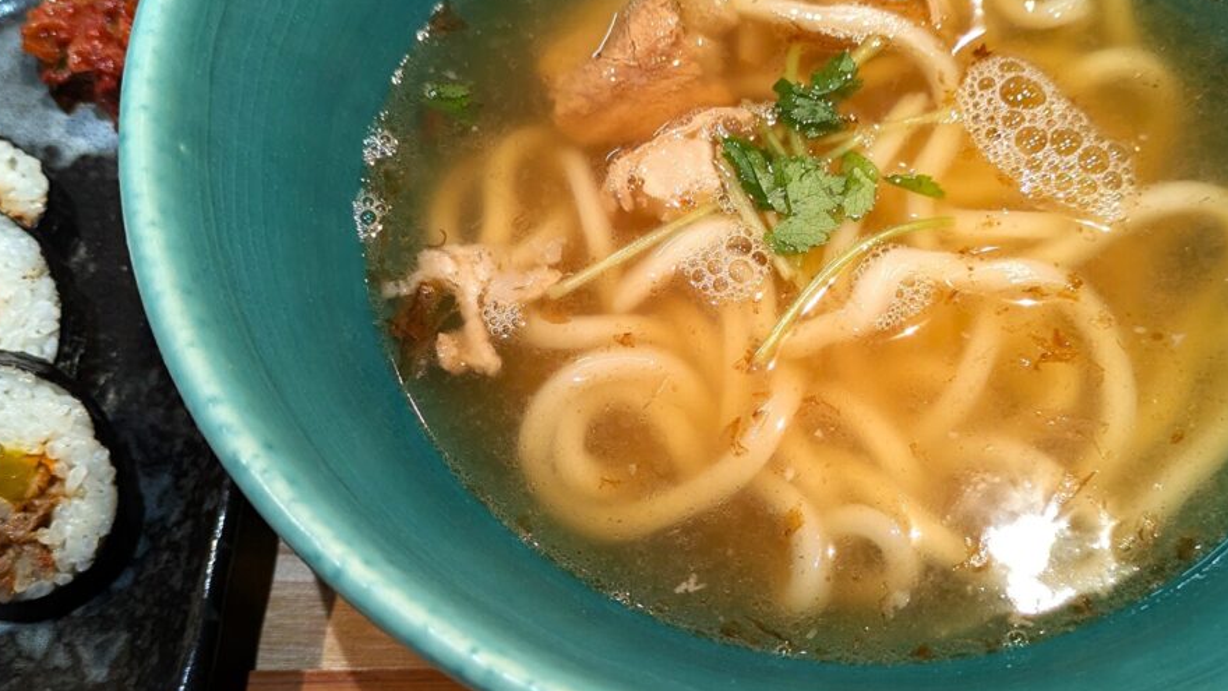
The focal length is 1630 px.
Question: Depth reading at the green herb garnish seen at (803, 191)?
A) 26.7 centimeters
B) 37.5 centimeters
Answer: A

